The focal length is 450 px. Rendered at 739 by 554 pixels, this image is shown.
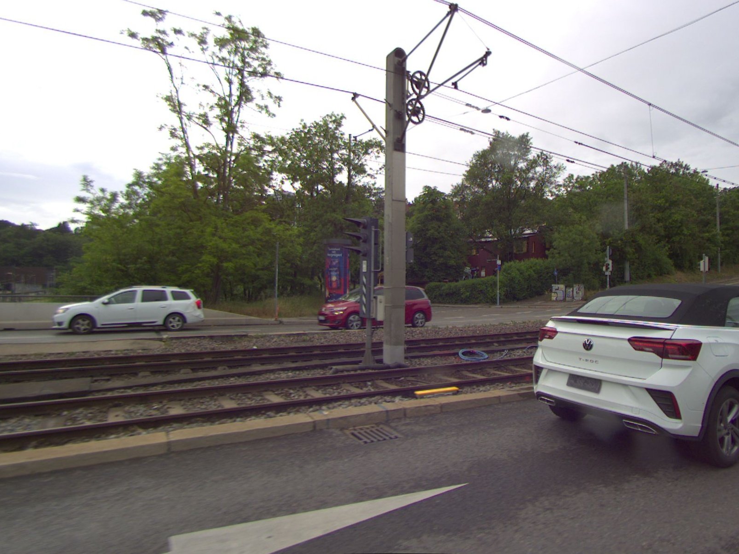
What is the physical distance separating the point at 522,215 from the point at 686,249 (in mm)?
24696

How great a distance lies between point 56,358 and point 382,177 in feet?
26.3

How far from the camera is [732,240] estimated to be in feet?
207

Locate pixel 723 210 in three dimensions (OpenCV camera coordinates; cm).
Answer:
(5007, -903, 6088)

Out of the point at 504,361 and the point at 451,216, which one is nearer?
the point at 504,361

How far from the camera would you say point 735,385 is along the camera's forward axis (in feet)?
12.2

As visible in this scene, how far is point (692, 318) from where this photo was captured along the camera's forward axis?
11.1 ft

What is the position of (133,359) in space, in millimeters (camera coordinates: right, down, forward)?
(-4909, 1652, 9865)

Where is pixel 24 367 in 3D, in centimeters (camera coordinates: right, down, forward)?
(-647, 163, 904)

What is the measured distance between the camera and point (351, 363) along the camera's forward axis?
375 inches

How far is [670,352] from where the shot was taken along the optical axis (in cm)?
332

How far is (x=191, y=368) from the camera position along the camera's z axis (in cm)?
892

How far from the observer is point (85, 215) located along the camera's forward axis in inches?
865

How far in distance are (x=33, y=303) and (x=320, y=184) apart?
22.8 meters

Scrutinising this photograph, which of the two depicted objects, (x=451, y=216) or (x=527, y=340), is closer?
(x=527, y=340)

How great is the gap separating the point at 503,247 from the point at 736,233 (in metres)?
40.0

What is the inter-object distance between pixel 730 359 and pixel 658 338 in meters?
0.95

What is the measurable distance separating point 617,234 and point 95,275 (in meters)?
41.4

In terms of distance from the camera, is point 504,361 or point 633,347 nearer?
point 633,347

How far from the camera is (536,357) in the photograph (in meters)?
3.49

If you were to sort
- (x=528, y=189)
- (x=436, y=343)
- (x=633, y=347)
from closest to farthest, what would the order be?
(x=633, y=347) < (x=436, y=343) < (x=528, y=189)

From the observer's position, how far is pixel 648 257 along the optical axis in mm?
45355

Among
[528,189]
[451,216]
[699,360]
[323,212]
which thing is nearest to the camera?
[699,360]
